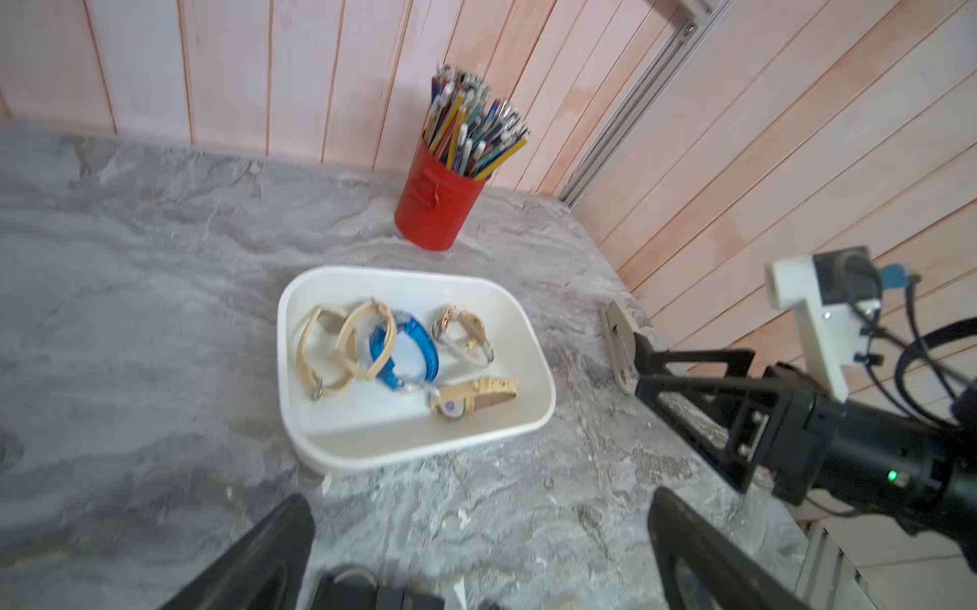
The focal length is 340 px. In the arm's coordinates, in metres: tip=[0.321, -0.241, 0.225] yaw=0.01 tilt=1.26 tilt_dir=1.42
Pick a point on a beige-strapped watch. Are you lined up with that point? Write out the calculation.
Beige-strapped watch: at (456, 399)
Going straight down, the gripper lands at: (348, 589)
Error right in the image ≈ 0.068 m
Error up in the image ≈ 0.148 m
Image right, in the arm's axes = (cos(yaw), sin(yaw)) = (cos(0.01), sin(0.01)) = (1.000, 0.010)
Image up, in the arm's axes = (-sin(yaw), cos(yaw)) = (-0.010, 1.000)
Move = error right × image right + error up × image up = 0.068 × (1.000, 0.010) + 0.148 × (-0.010, 1.000) = (0.067, 0.149) m
Target = tip + move = (0.321, -0.241) + (0.067, 0.149) = (0.388, -0.092) m
Distance to move = √(0.067² + 0.149²) = 0.163 m
Lined up (within 0.02 m)? 0.163 ≥ 0.02, so no
